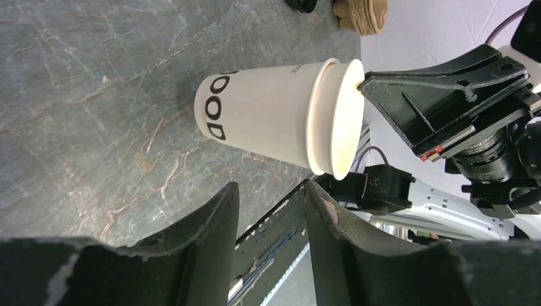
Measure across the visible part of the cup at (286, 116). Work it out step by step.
Actual size ≈ 14.2 cm
Opposite edges: (195, 114), (362, 119)
Size in the image = √((362 - 195)² + (119 - 114)²) = 167 px
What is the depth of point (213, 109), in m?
0.22
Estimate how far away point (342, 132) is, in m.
0.21
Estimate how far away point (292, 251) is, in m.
0.46
